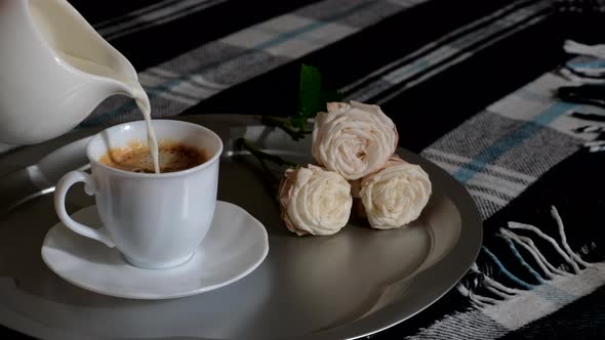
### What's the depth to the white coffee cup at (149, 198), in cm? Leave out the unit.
80.9

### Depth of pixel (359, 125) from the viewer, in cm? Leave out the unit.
89.3

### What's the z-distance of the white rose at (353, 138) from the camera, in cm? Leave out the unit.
89.5

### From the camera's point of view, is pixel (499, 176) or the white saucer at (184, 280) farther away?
pixel (499, 176)

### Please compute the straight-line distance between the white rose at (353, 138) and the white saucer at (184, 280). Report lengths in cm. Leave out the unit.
15.7

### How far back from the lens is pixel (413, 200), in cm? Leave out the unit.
89.8

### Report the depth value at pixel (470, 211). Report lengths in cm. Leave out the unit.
91.4

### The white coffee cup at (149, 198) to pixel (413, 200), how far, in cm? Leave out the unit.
18.9

